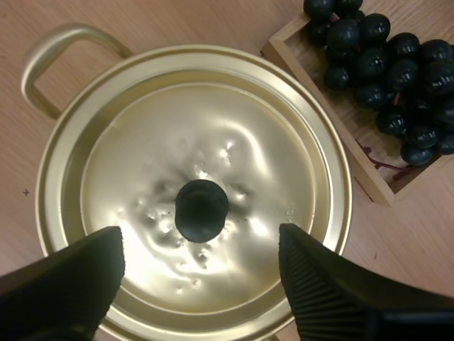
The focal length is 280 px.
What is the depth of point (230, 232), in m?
0.15
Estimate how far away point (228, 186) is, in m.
0.15
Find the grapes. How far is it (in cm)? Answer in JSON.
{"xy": [383, 57], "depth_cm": 18.0}
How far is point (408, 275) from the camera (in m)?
0.25
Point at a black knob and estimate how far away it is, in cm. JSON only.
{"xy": [201, 211], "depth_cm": 12.5}
